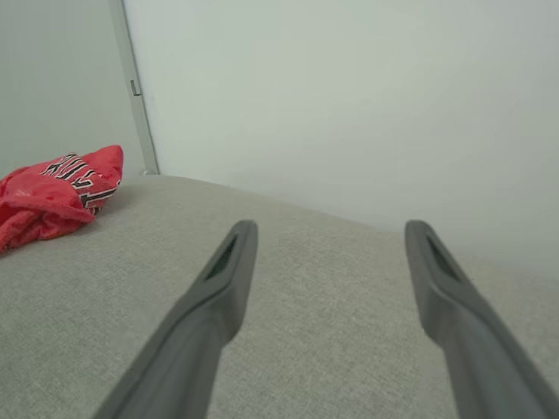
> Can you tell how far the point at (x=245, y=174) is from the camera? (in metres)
0.777 m
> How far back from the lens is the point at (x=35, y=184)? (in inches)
16.3 in
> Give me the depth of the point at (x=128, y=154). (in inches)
36.9 in
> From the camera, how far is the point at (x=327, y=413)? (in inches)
7.5 in
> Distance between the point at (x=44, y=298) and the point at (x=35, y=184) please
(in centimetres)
16.0 cm
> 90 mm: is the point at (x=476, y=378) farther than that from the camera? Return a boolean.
false
